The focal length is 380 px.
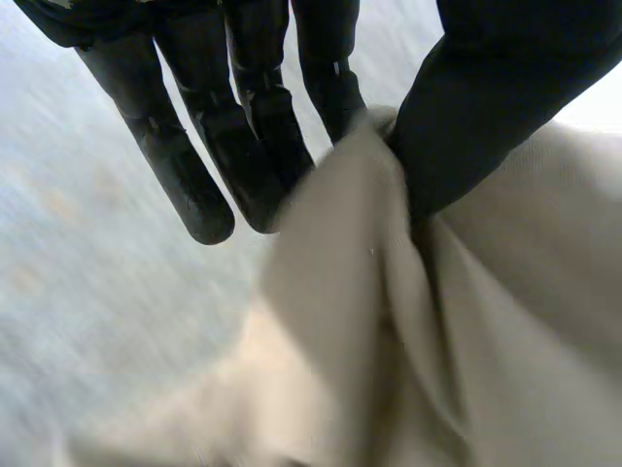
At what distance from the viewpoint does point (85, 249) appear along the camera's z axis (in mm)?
455

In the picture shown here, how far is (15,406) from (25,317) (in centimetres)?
9.9

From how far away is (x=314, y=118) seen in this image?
1.706 ft

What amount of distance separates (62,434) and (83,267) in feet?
0.63

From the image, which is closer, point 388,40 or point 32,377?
point 32,377

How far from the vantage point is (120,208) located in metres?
0.47

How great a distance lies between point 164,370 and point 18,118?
34.8cm

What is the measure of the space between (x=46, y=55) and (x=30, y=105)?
0.07 meters

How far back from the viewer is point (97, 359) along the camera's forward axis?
0.45 metres

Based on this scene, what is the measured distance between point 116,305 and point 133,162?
176 millimetres

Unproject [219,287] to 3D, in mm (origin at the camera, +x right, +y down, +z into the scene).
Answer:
(-117, 64, 481)

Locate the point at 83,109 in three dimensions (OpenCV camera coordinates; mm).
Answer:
(-281, -156, 464)

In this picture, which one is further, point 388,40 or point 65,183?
point 388,40

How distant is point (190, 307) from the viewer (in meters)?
0.47

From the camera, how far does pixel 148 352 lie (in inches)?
18.12

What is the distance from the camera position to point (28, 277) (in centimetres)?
44.2

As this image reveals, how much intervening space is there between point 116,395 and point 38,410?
0.274 ft

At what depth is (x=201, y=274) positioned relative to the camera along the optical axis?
47.8 centimetres

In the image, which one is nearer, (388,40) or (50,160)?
(50,160)

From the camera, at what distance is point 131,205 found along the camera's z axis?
0.47m

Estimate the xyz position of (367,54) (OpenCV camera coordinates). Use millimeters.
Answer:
(79, -258, 539)
